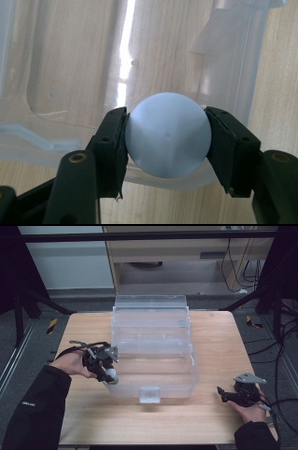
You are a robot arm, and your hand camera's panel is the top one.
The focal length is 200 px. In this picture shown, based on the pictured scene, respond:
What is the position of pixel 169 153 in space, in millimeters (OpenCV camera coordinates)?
(8, 16, 78)

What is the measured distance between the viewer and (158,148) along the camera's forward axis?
7.9 cm

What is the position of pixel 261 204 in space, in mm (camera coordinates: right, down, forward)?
(37, 31, 67)

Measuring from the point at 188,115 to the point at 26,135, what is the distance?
0.081 meters

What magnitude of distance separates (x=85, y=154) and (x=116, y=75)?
5.67 inches

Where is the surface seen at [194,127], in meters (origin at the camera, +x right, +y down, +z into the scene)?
(0.018, 0.006, 0.080)

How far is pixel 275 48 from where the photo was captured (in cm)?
19.9

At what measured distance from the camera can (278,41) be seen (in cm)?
19.9

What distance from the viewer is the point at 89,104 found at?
0.206 meters

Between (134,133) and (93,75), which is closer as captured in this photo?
(134,133)

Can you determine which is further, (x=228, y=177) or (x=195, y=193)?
(x=195, y=193)

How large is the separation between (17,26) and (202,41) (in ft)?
0.623

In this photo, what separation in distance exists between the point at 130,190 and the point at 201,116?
0.504 feet

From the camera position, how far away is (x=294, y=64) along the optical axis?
0.200m

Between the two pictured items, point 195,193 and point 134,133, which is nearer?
point 134,133

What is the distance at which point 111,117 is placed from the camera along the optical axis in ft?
0.301

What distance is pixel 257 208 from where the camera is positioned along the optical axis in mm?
70

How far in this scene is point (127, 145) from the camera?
8.5 cm

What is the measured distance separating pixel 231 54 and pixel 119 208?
0.193 meters

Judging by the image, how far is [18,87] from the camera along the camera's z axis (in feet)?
0.679

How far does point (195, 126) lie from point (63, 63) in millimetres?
172
